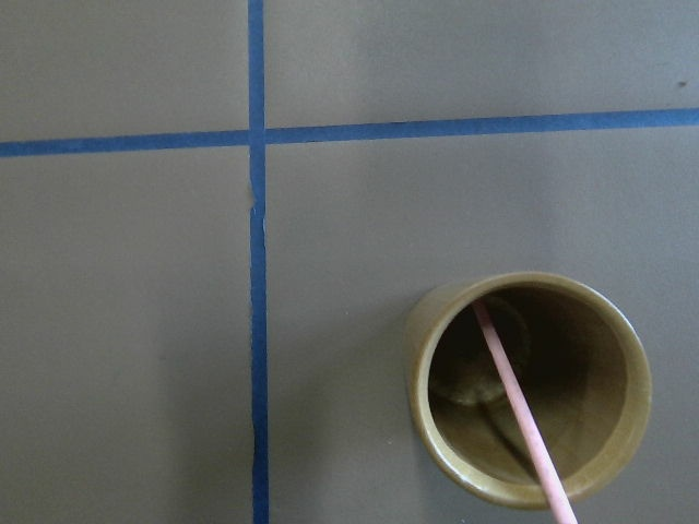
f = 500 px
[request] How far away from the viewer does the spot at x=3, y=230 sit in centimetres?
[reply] 33.1
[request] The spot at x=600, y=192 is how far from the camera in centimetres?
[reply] 30.6
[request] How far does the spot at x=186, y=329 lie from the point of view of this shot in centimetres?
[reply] 32.0
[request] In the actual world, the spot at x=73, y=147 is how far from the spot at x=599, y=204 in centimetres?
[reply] 33.5
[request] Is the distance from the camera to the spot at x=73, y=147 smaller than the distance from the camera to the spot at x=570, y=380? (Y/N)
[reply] N
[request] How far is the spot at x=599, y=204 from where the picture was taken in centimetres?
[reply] 30.6
